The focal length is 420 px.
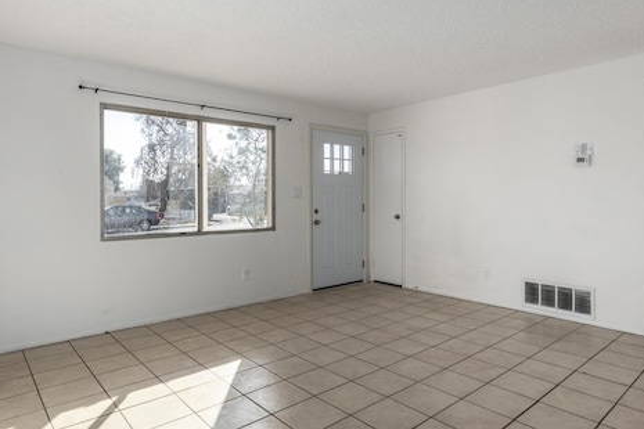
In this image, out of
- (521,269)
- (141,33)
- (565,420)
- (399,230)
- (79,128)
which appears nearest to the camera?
(565,420)

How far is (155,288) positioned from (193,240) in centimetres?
61

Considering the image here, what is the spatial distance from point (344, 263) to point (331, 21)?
3.71 meters

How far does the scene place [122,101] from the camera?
4045 mm

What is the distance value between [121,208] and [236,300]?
163cm

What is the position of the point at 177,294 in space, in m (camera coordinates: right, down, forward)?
(-1.50, 0.82, 4.50)

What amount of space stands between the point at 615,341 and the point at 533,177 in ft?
5.60

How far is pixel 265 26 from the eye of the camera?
3071 millimetres

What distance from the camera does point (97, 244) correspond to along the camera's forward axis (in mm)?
3972

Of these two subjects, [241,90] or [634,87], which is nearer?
[634,87]

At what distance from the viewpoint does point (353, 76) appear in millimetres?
4325

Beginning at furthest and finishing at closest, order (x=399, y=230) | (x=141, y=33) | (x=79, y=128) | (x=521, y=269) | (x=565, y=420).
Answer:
(x=399, y=230) > (x=521, y=269) > (x=79, y=128) > (x=141, y=33) > (x=565, y=420)

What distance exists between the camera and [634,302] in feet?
12.5

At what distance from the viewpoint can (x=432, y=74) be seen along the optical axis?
13.9 feet

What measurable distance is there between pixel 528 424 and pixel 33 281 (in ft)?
12.6

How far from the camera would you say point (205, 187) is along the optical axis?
4677mm

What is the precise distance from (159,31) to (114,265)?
220cm

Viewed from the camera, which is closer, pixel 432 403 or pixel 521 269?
pixel 432 403

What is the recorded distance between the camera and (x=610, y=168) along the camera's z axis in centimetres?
388

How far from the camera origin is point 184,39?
3327 millimetres

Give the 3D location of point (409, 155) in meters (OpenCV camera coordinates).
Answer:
(1.19, -0.81, 5.68)

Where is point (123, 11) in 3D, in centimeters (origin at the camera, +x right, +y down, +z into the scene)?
(-135, -139, 284)

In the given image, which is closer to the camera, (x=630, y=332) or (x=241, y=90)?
(x=630, y=332)
